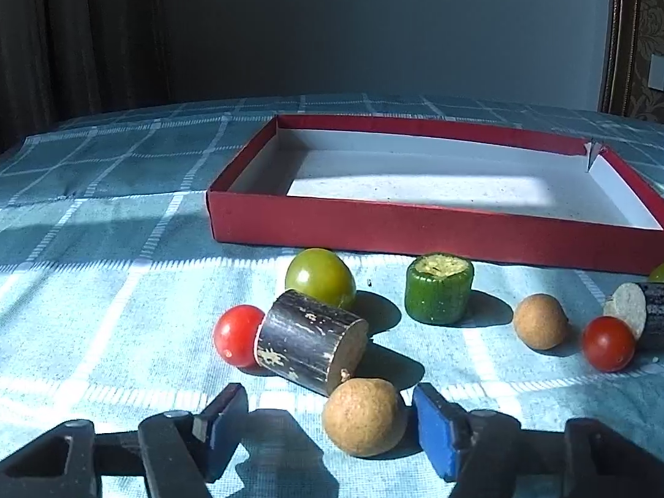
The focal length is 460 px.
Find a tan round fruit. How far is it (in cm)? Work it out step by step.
Position in the image: (364, 416)
Endpoints: (343, 382), (386, 452)
Span in pixels = √((386 − 343)² + (452 − 382)²) = 82 px
Real span ≈ 2.7 cm
Depth = focal length × real span ÷ span in pixels = 460 × 2.7 ÷ 82 = 15.1 cm
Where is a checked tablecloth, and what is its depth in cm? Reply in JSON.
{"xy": [38, 286], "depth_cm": 23.7}
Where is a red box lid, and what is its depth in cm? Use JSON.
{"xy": [442, 228], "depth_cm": 24.9}
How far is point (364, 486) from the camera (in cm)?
14.0
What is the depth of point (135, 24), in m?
1.046
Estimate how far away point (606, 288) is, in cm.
24.0
